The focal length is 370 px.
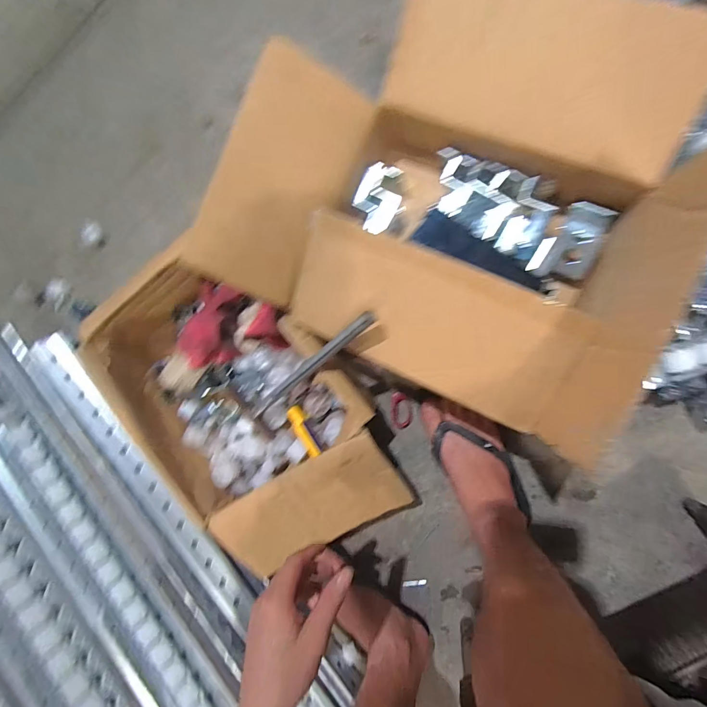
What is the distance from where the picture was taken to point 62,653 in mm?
526

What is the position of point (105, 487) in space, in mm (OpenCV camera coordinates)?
(-378, 205, 568)

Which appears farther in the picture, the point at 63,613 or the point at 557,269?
the point at 63,613

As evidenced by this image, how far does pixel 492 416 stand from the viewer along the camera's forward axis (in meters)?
0.407

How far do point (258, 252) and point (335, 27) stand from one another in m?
0.452

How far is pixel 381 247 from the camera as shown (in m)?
0.398

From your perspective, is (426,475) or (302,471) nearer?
(302,471)

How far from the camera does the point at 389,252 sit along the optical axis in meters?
0.398

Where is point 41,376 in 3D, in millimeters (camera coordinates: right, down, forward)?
(-492, 37, 588)

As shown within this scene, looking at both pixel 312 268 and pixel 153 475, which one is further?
pixel 153 475

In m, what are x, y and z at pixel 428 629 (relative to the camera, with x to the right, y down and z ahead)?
(0.121, 0.442, 0.597)

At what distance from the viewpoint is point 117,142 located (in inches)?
25.55

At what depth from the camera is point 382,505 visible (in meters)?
0.530

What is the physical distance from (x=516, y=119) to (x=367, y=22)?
366 mm

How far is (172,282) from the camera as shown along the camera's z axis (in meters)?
0.577

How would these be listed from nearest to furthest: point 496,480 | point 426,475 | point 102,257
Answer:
point 496,480 → point 426,475 → point 102,257

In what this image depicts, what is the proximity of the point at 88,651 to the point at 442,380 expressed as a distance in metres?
0.642

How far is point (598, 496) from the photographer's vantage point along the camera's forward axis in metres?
0.541

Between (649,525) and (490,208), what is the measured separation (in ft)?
1.644

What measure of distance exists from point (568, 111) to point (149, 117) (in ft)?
2.120

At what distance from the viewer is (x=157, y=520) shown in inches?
22.48

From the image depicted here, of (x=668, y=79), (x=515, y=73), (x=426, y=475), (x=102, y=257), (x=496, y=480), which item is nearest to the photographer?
(x=668, y=79)

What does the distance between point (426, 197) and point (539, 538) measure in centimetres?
52.2
